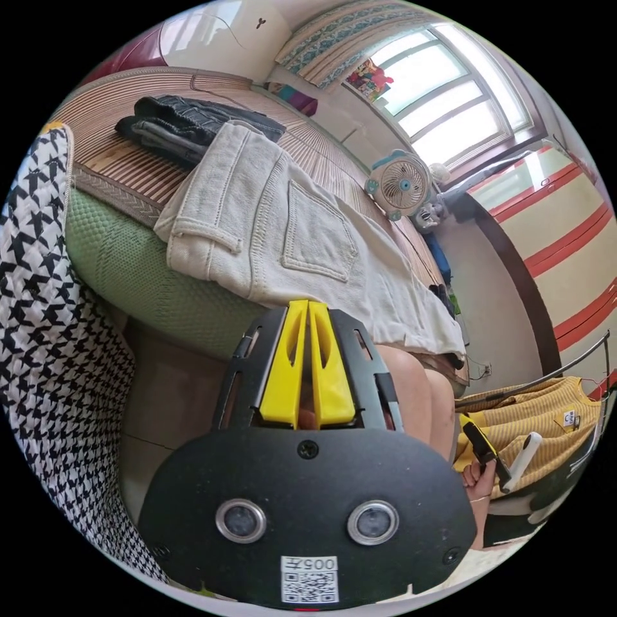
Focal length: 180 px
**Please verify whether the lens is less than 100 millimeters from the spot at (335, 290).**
no

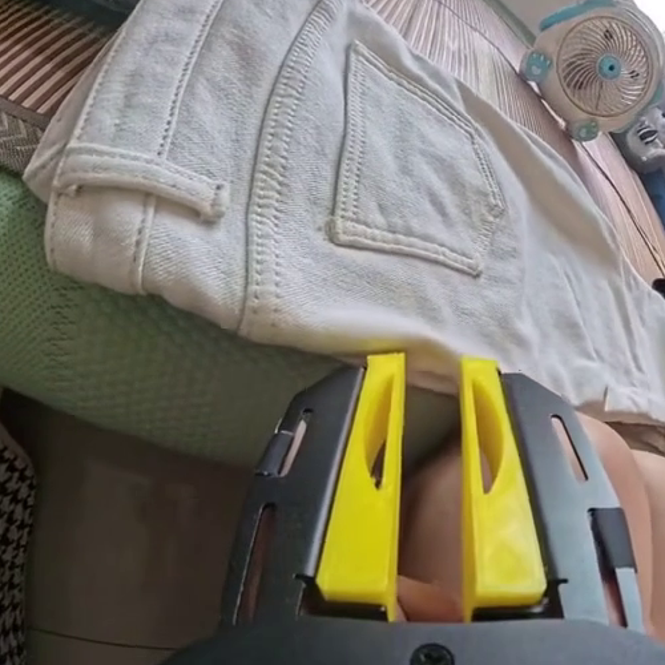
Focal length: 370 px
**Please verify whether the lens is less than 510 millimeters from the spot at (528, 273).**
yes

